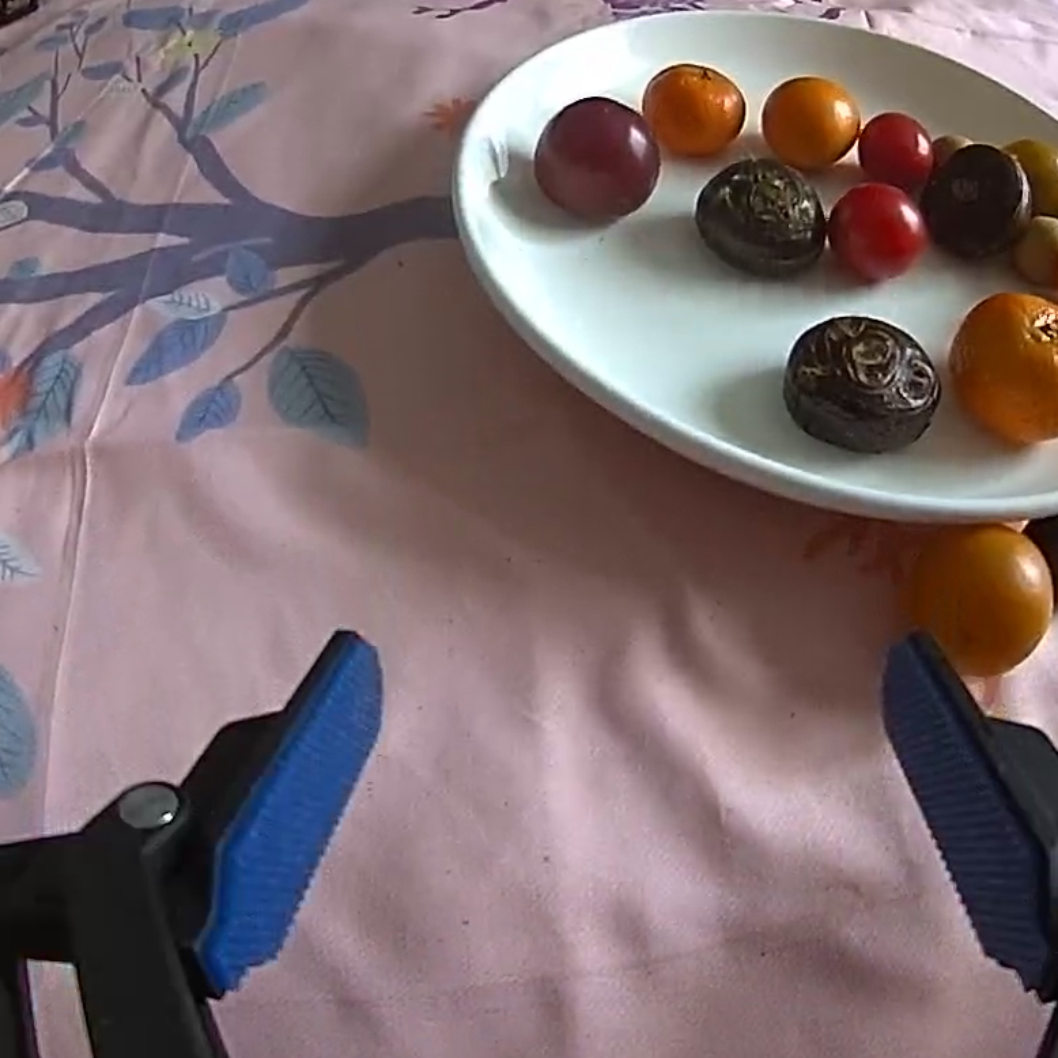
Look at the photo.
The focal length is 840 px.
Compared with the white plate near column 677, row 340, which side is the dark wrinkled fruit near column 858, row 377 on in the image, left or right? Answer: right
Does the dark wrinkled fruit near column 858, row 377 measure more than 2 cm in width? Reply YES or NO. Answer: YES
